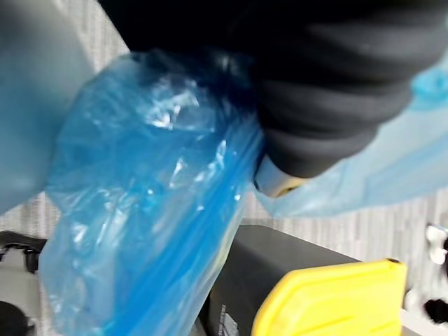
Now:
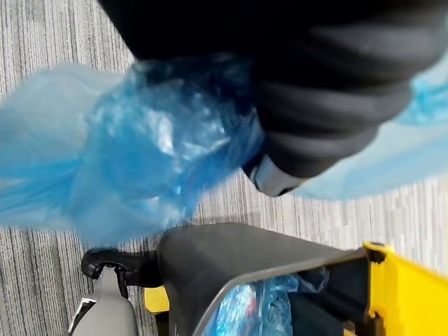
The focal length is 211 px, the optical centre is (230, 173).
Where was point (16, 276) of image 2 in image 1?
hidden
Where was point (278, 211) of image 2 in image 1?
[299, 221]
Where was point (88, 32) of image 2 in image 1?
hidden
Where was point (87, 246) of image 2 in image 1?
hidden
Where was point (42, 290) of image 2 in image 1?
hidden
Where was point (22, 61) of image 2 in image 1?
hidden
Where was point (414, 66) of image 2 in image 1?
on the gripper
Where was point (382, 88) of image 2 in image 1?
on the gripper
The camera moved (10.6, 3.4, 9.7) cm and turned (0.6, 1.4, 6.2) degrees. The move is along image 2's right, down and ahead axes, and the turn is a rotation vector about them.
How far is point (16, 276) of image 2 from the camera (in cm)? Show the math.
Match in image 1: hidden, so can't triangulate
Depth ~ 47.9 cm
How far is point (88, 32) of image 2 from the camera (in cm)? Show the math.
Match in image 1: hidden, so can't triangulate
Depth ~ 53.3 cm
